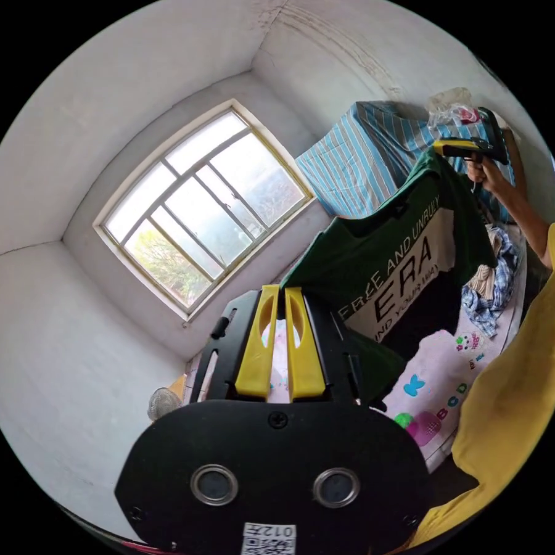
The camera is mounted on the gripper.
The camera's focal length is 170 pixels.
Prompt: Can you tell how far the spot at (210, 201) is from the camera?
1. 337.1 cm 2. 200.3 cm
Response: 2. 200.3 cm

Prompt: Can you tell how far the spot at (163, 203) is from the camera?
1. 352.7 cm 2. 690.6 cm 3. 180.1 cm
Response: 3. 180.1 cm

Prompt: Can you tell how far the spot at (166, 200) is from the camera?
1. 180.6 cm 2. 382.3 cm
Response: 1. 180.6 cm

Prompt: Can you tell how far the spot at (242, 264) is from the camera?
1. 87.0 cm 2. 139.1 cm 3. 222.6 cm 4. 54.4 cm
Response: 3. 222.6 cm

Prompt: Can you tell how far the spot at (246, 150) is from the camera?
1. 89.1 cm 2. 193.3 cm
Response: 2. 193.3 cm

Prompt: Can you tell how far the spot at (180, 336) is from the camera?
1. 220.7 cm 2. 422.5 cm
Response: 1. 220.7 cm

